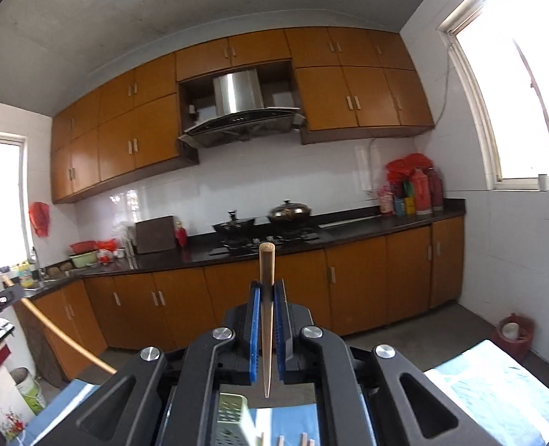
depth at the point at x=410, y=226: 137.4cm
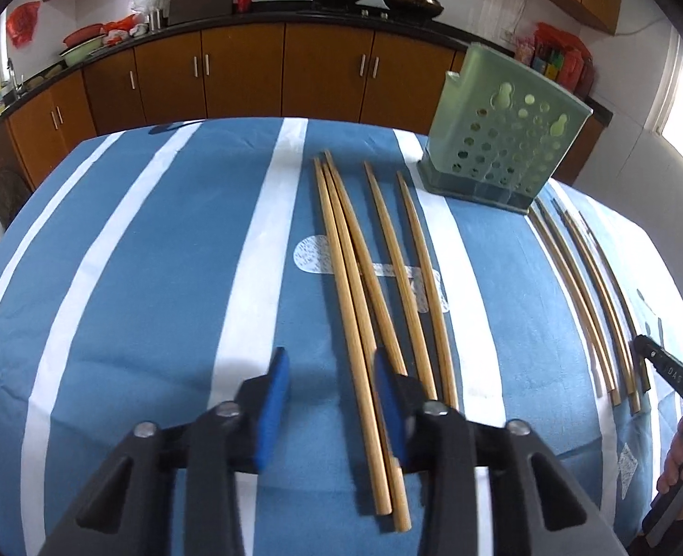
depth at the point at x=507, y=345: 16.0cm
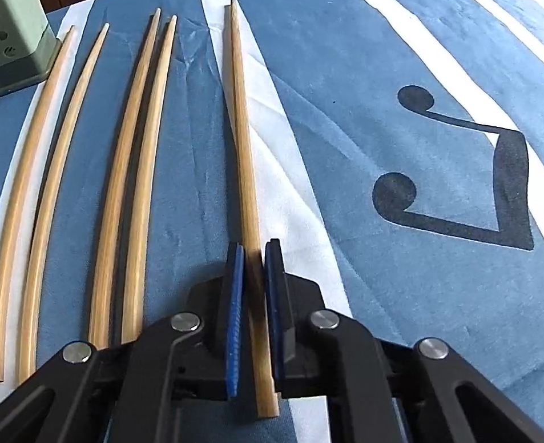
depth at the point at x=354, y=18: 22.5cm
